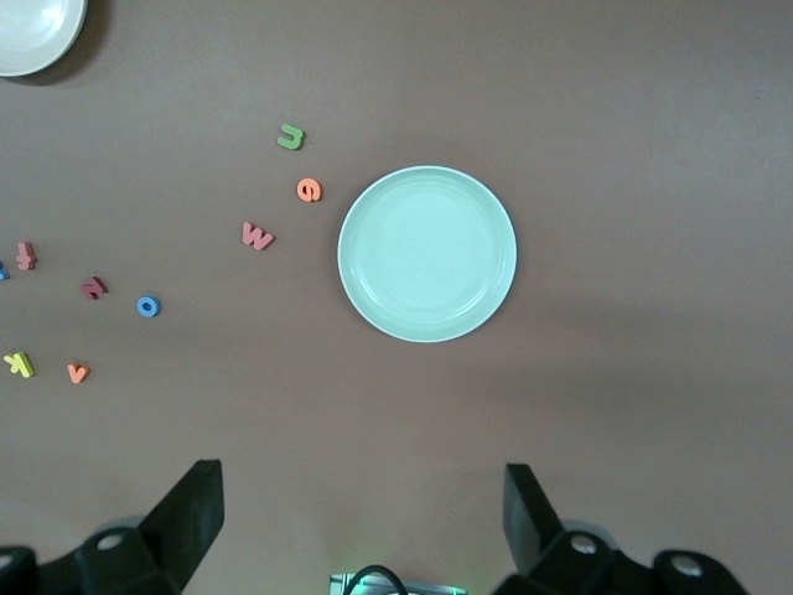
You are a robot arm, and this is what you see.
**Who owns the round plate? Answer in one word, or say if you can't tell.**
Unknown

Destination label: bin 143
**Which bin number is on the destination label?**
The label says bin 143.

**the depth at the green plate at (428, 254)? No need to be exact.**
22 inches

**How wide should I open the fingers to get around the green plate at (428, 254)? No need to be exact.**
8 inches

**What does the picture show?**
A robot gripper is over a grey-brown surface with a pale turquoise plate, part of a whitish dish and some scattered colourful foam-like letters.

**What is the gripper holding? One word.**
Nothing

